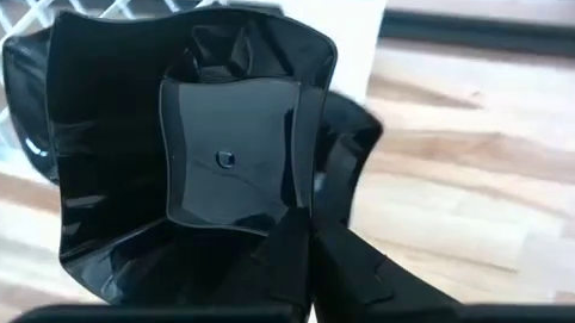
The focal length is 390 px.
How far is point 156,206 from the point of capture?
135 millimetres

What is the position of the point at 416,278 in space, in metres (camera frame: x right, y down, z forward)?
(0.022, 0.020, 0.069)

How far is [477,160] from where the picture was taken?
1.103 ft

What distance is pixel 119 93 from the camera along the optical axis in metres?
0.126

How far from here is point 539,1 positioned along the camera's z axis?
0.310 m

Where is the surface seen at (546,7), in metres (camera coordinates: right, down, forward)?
(0.202, -0.120, 0.309)

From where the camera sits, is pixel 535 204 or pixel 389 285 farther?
pixel 535 204

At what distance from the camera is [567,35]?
0.309 metres

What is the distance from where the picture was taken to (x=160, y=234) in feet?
0.443

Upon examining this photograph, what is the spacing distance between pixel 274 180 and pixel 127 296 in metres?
0.062

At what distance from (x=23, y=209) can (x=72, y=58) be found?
0.425m

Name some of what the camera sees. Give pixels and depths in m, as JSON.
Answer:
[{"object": "glossy black wavy-edged square plate", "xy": [186, 168], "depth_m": 0.131}]

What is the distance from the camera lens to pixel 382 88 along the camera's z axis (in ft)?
1.136

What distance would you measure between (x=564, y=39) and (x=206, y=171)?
12.53 inches

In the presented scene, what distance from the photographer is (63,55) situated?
12.0 cm

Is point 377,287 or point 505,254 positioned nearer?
point 377,287

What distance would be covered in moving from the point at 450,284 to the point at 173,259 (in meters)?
0.298

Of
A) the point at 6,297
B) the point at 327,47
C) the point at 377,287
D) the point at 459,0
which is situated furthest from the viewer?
the point at 6,297
